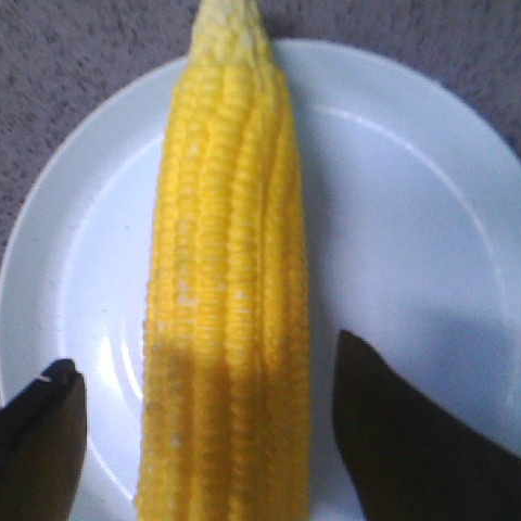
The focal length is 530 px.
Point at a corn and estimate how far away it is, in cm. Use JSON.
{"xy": [225, 413], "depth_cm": 13.2}
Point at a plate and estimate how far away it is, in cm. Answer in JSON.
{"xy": [430, 227], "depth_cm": 17.1}
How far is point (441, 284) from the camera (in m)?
0.169
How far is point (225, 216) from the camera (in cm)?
14.1
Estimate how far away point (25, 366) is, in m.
0.194
